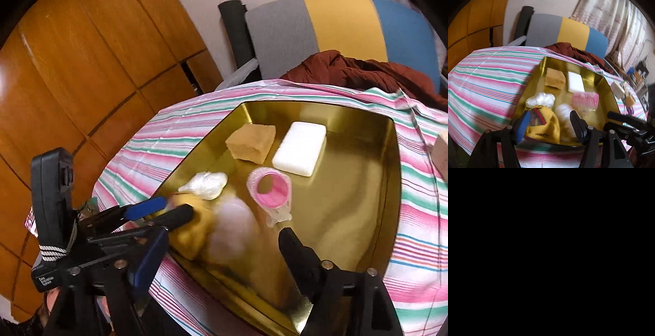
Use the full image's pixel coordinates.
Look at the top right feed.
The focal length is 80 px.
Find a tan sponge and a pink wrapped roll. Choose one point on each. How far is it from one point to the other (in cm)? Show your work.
Tan sponge: at (554, 78), depth ≈ 22.8 cm
Pink wrapped roll: at (585, 99), depth ≈ 16.4 cm
Gap across the image ≈ 8.4 cm
Depth gap = 22.8 − 16.4 = 6.4 cm
Total distance = √(gap across the image² + depth gap²) = √(8.4² + 6.4²) = 10.6 cm
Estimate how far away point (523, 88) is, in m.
0.228
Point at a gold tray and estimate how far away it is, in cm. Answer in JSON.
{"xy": [600, 82], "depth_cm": 30.1}
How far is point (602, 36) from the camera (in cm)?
74.9
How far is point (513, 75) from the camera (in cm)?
25.4
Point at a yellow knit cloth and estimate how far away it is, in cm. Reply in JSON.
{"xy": [547, 128], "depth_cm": 12.2}
